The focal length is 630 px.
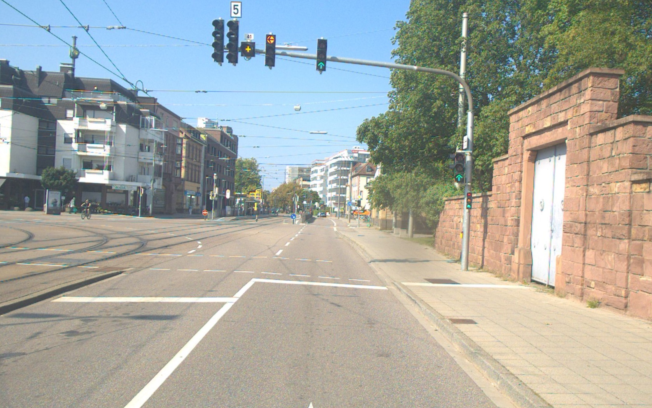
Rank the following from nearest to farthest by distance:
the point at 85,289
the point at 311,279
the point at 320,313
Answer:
the point at 320,313 → the point at 85,289 → the point at 311,279

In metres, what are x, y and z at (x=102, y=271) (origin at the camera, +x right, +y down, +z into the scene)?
(-5.06, 1.46, 14.34)

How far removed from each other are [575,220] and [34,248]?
16279 mm

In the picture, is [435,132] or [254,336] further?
[435,132]

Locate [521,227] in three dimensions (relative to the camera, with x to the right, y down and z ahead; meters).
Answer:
(4.54, 0.53, 14.47)

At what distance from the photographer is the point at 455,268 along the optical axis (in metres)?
17.9

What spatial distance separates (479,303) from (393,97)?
2289cm

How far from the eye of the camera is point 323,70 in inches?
672

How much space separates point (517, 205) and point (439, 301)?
5.21 m

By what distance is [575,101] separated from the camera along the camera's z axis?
11527 millimetres

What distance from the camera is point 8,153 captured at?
6751 cm

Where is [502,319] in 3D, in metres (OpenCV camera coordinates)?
(2.41, 1.51, 8.54)

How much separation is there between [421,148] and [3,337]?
26.9 metres

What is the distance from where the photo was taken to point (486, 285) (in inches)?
521

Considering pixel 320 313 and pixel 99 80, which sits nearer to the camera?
pixel 320 313

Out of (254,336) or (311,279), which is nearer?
(254,336)

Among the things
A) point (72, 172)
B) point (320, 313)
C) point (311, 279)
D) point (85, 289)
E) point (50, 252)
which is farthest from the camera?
point (72, 172)

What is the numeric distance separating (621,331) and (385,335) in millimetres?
2926

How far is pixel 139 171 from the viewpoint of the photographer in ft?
260

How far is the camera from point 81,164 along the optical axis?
73.5 metres

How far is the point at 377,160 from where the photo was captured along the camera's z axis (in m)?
32.2

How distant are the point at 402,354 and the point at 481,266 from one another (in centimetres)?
1185

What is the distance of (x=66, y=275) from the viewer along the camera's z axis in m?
12.9
